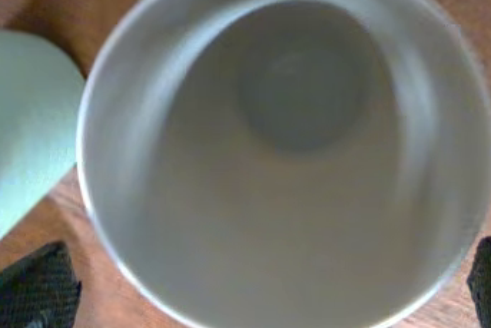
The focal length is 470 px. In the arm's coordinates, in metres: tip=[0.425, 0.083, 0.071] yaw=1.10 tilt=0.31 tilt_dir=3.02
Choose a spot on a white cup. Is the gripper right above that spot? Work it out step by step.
White cup: pixel (288, 136)
Going straight down, the gripper lands at: (297, 169)
Error right in the image ~ -0.004 m
Error up in the image ~ 0.009 m
Image right, in the arm's axes = (cos(yaw), sin(yaw)) = (cos(1.10), sin(1.10)) = (0.454, 0.891)
Image up, in the arm's axes = (-sin(yaw), cos(yaw)) = (-0.891, 0.454)
Move = error right * image right + error up * image up = -0.004 * (0.454, 0.891) + 0.009 * (-0.891, 0.454) = (-0.010, 0.001) m
Goal = tip + move = (0.425, 0.083) + (-0.010, 0.001) = (0.415, 0.084) m
Distance to move = sqrt((-0.010)**2 + 0.001**2) = 0.010 m
Lined up (within 0.02 m)? 0.010 < 0.02, so yes
